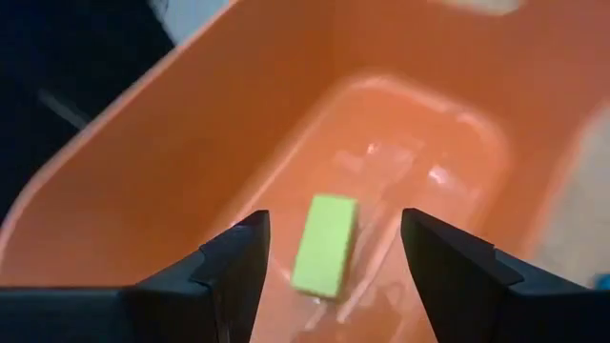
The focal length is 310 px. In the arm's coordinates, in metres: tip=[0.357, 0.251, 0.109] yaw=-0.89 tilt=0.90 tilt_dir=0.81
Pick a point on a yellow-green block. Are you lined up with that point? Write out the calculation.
Yellow-green block: at (325, 247)
Going straight down, the gripper lands at: (350, 288)
Error right in the picture ≈ -0.013 m
Error up in the picture ≈ 0.021 m
Picture right, in the arm's axes = (cos(yaw), sin(yaw)) = (cos(-0.89), sin(-0.89)) = (0.629, -0.777)
Picture up, in the arm's axes = (-sin(yaw), cos(yaw)) = (0.777, 0.629)
Move = error right × picture right + error up × picture up = -0.013 × (0.629, -0.777) + 0.021 × (0.777, 0.629) = (0.008, 0.023) m
Goal = tip + move = (0.357, 0.251) + (0.008, 0.023) = (0.365, 0.274) m
Distance to move = √(0.008² + 0.023²) = 0.024 m
Lined up (within 0.02 m)? 0.024 ≥ 0.02, so no
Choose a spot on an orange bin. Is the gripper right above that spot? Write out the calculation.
Orange bin: at (401, 104)
Going straight down, the gripper lands at: (350, 288)
Error right in the picture ≈ 0.054 m
Error up in the picture ≈ 0.146 m
Picture right, in the arm's axes = (cos(yaw), sin(yaw)) = (cos(-0.89), sin(-0.89)) = (0.629, -0.777)
Picture up, in the arm's axes = (-sin(yaw), cos(yaw)) = (0.777, 0.629)
Move = error right × picture right + error up × picture up = 0.054 × (0.629, -0.777) + 0.146 × (0.777, 0.629) = (0.147, 0.050) m
Goal = tip + move = (0.357, 0.251) + (0.147, 0.050) = (0.504, 0.301) m
Distance to move = √(0.147² + 0.050²) = 0.155 m
Lined up (within 0.02 m)? 0.155 ≥ 0.02, so no
